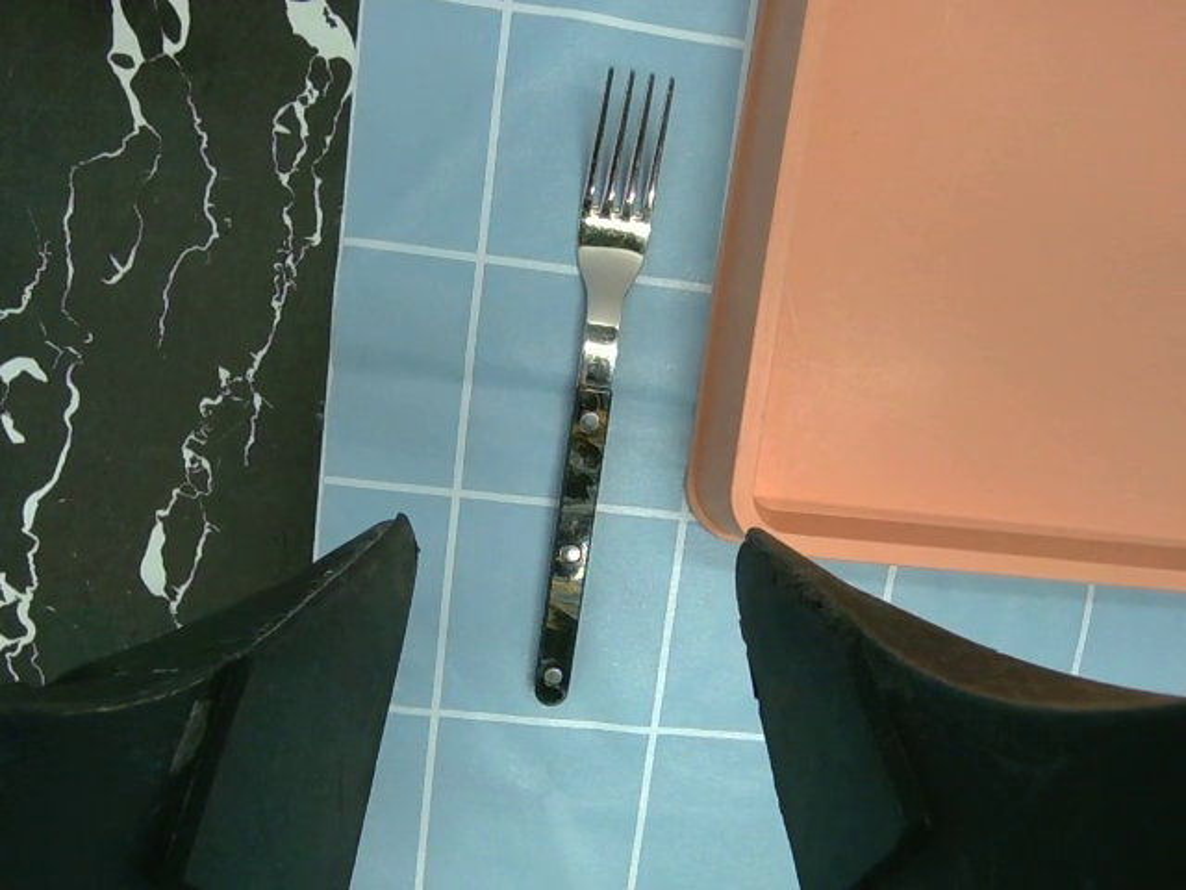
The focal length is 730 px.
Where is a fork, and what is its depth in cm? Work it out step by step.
Location: (616, 212)
Endpoints: (535, 692), (627, 146)
Span in pixels = √((627 − 535)² + (692 − 146)²) = 554 px
True span ≈ 19.2 cm
Depth = focal length × true span / span in pixels = 730 × 19.2 / 554 = 25.3 cm
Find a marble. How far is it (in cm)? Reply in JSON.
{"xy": [175, 143], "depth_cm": 23.5}
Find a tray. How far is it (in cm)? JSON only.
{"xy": [946, 384], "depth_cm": 25.0}
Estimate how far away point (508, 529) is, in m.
0.257
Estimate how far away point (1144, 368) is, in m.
0.255
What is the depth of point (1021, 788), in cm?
5.4
